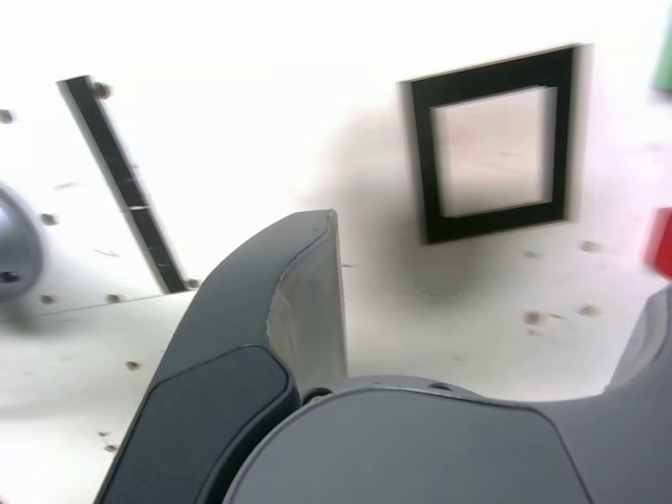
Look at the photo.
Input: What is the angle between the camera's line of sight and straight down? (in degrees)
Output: 29
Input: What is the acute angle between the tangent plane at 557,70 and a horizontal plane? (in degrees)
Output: 0
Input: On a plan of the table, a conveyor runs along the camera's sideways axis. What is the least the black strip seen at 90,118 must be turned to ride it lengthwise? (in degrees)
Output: 77
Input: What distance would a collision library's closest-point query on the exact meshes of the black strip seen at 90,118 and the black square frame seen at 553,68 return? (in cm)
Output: 17
